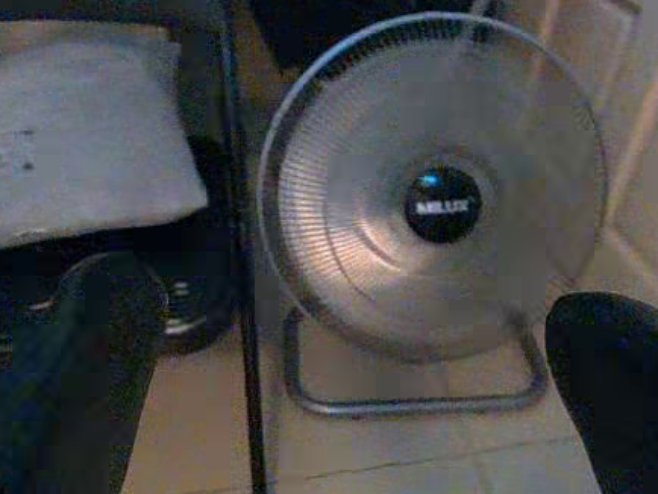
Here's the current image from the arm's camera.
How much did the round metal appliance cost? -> The photo doesn't show its price, so I can't tell.
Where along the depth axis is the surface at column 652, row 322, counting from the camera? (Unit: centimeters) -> 8.3
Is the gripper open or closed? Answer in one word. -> Open
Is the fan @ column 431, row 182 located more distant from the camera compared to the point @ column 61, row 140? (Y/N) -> Y.
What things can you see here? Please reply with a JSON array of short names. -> ["round metal fan with a tubular stand", "pale folded or wrapped item", "thin dark vertical bar", "tiled floor", "dark gripper fingers"]
